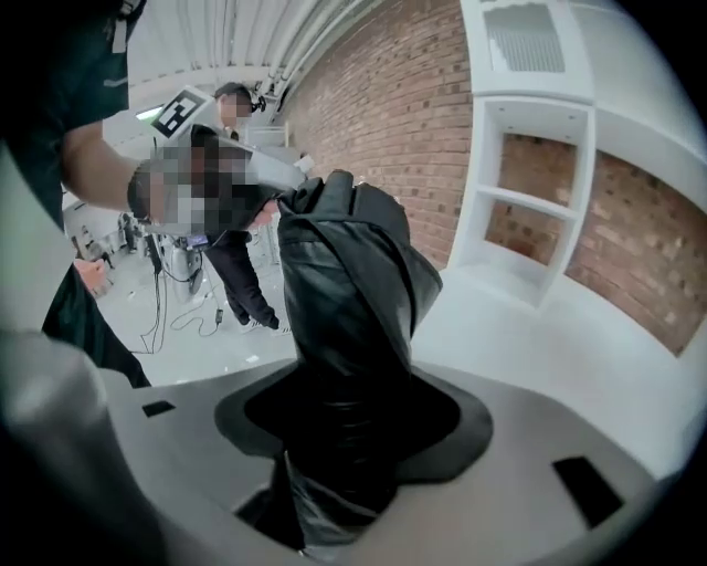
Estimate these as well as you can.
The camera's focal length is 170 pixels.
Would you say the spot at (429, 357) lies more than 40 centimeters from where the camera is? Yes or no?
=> No
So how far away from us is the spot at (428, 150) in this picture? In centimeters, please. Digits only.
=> 64.1
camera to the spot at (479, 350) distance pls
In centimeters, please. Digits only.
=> 20.3
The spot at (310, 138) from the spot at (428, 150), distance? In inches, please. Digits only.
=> 60.0
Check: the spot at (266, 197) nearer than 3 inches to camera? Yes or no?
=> No
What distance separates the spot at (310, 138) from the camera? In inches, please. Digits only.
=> 59.2
